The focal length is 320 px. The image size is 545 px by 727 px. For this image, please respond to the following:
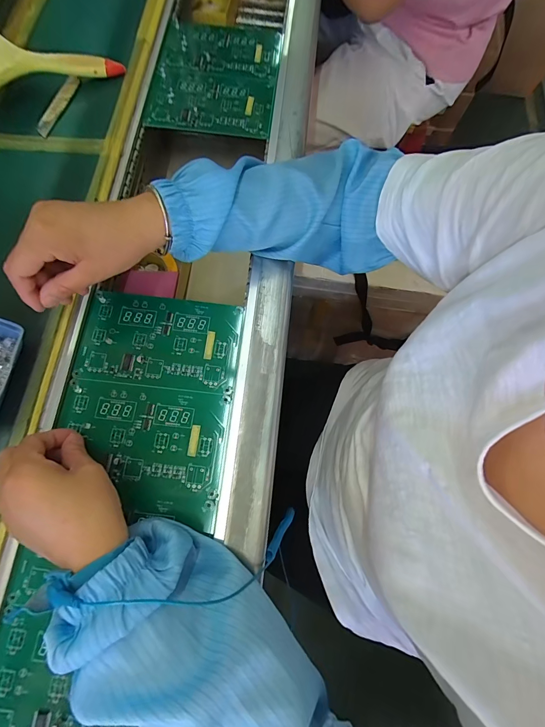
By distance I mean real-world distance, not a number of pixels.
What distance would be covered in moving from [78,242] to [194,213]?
103 mm

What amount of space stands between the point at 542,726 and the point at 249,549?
205 mm

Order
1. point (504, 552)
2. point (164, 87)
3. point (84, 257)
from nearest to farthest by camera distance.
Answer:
point (504, 552)
point (84, 257)
point (164, 87)

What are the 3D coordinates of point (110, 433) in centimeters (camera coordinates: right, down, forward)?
(-16.5, 7.1, 32.9)

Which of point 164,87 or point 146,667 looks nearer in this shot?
point 146,667

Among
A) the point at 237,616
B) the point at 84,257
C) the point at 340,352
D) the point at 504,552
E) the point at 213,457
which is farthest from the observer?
the point at 340,352

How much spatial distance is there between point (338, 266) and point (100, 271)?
0.901 ft

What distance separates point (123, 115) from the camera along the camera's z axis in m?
0.446

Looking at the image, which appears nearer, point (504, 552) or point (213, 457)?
point (504, 552)

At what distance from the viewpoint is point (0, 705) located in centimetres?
26.9

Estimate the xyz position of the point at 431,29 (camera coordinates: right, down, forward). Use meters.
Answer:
(0.386, -0.809, 0.784)

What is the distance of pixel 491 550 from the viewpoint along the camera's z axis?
0.190 m

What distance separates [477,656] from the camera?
184mm

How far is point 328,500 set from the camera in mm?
430

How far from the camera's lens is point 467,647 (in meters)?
0.191

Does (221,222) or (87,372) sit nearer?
(221,222)

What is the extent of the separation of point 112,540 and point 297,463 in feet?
1.272

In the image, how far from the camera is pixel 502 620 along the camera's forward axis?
0.185 meters

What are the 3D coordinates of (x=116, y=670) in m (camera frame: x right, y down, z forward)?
(-0.099, 0.195, 0.205)

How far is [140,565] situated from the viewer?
23.7 cm

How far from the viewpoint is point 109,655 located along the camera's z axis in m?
0.208

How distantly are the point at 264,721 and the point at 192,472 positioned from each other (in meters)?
0.182

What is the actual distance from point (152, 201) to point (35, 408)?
0.773 ft
